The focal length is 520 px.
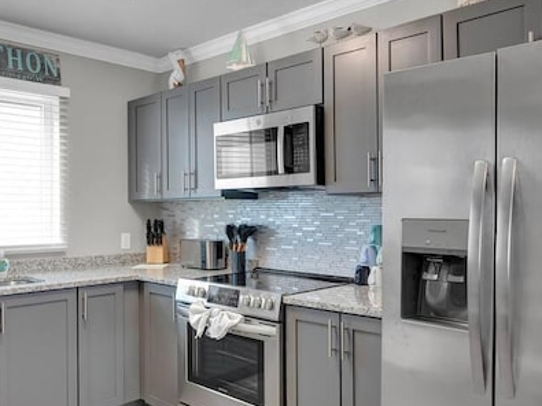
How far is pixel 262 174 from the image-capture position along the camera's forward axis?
293 cm

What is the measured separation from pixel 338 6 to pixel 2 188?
2396mm

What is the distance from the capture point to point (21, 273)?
331 cm

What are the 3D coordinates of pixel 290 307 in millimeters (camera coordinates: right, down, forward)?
(86, 490, 2428)

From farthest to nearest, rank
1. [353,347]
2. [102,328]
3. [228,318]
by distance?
[102,328]
[228,318]
[353,347]

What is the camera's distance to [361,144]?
2578mm

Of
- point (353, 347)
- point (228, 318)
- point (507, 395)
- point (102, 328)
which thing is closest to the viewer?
point (507, 395)

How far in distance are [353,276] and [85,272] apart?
1794 mm

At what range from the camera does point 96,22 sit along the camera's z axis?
10.7 feet

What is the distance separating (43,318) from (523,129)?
2.52 meters

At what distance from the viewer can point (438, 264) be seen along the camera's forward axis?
187 cm

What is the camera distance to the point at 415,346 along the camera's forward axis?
1836mm

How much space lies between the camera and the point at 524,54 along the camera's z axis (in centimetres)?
161

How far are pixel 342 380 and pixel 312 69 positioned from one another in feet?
5.14

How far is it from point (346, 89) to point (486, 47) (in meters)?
0.66

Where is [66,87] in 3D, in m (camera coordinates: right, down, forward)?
(-1.44, -0.82, 3.58)

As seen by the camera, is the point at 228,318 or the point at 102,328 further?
the point at 102,328

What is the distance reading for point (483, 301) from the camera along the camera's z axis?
1628 millimetres

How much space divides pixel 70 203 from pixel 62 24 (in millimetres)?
1203

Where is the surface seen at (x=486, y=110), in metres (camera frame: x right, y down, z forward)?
(0.67, -0.29, 1.68)

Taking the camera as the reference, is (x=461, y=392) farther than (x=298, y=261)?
No

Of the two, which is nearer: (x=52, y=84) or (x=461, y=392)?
(x=461, y=392)

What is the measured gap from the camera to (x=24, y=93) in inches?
133
